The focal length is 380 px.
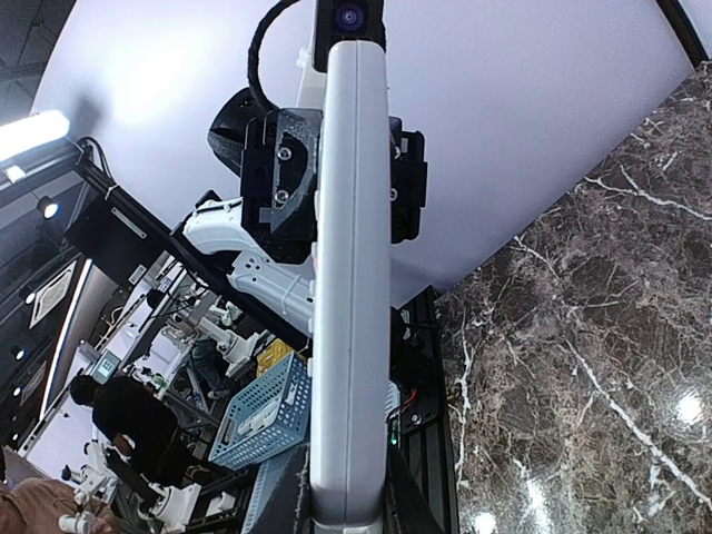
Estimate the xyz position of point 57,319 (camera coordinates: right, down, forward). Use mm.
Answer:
(-3872, 694, 4085)

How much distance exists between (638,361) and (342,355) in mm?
364

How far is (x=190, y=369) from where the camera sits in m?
3.396

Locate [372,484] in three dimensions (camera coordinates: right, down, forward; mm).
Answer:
(6, 47, 73)

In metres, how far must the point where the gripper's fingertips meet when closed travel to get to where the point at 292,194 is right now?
0.119

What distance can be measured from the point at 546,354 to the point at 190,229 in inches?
18.93

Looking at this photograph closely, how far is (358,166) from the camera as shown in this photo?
8.9 cm

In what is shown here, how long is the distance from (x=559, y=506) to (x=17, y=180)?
874 millimetres

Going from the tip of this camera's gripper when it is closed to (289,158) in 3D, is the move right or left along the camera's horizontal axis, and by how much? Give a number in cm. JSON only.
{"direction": "left", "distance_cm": 2.7}

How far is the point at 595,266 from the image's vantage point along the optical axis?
0.414 meters

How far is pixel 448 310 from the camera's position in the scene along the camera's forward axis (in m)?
0.626

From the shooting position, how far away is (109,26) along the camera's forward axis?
519 millimetres

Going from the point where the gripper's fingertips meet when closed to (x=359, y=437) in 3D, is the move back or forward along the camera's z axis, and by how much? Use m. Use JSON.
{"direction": "back", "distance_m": 0.019}

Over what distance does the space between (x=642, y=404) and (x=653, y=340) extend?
0.068m

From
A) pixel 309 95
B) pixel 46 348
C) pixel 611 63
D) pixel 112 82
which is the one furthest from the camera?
pixel 46 348

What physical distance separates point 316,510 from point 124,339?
12.946ft

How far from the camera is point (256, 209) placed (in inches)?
8.34

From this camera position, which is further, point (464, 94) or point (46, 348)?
point (46, 348)

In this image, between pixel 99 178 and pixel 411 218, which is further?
pixel 99 178

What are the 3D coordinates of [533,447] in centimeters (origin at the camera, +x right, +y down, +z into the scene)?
(19.2, 18.4, 32.9)

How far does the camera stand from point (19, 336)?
3.443 metres

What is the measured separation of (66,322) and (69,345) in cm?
34.0

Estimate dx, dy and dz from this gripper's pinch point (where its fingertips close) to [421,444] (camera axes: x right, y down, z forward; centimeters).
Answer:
(10.0, 18.2, 37.0)

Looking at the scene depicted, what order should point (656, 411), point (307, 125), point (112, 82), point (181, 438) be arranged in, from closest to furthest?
point (307, 125), point (656, 411), point (112, 82), point (181, 438)

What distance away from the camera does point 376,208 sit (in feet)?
0.287

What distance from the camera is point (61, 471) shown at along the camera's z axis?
2.165m
